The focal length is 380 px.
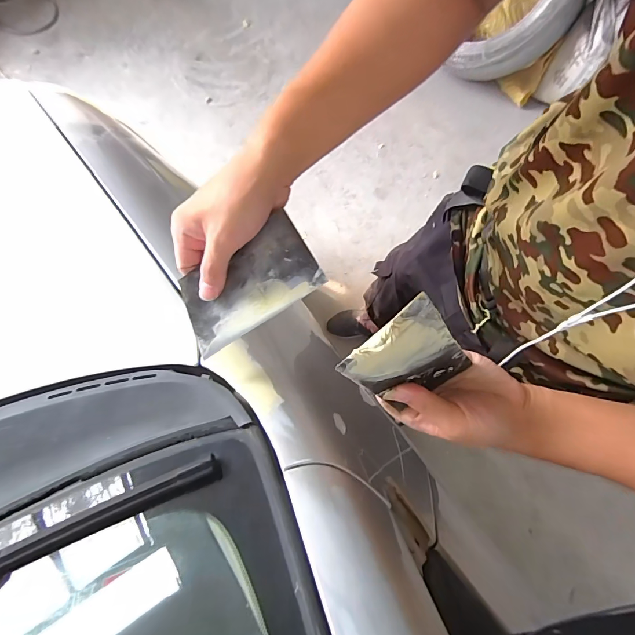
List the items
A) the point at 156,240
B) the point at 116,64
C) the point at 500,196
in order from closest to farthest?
the point at 500,196 < the point at 156,240 < the point at 116,64

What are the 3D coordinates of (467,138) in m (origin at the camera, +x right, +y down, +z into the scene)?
(0.594, -0.709, 1.489)

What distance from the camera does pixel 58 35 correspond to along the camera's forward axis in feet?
5.697

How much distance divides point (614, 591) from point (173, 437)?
4.664 feet

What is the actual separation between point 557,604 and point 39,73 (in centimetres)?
279.1

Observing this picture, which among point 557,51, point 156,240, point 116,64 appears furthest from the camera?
point 116,64

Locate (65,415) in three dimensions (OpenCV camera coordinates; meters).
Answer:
(-0.247, 0.096, 0.368)

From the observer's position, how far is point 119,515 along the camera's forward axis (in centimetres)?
31.5

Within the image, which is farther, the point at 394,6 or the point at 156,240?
the point at 156,240

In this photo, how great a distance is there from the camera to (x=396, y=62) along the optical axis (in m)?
0.318

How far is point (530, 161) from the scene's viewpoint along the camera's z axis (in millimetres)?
311

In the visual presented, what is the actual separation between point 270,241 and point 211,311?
8.3cm

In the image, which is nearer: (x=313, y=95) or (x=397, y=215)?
(x=313, y=95)

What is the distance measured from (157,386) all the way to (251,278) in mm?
149

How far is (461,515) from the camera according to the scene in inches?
46.46

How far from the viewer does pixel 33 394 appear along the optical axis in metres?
0.379

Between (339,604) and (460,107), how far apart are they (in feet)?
5.454

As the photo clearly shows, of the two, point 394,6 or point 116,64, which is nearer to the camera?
point 394,6

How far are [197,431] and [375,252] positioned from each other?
3.867 feet

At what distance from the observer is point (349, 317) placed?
1.331 metres

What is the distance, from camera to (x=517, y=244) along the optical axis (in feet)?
1.081

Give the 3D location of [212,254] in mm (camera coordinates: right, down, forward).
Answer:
(-85, -51, 303)

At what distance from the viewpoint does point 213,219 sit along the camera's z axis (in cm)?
29.3
